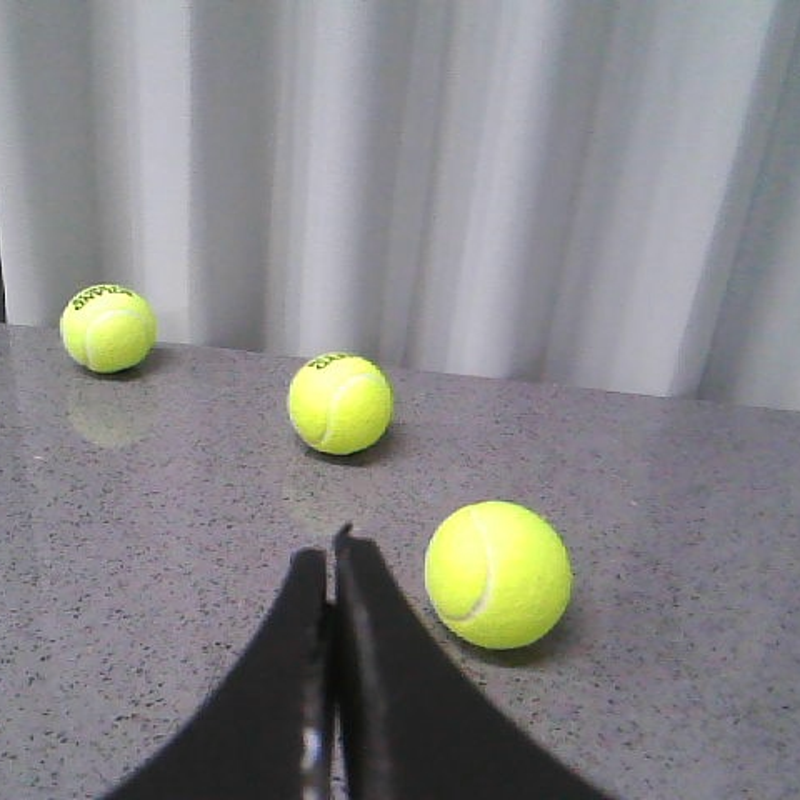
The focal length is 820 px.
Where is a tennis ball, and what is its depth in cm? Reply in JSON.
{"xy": [495, 567], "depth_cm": 35.5}
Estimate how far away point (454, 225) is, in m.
0.65
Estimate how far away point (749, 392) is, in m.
0.68
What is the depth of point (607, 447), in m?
0.57
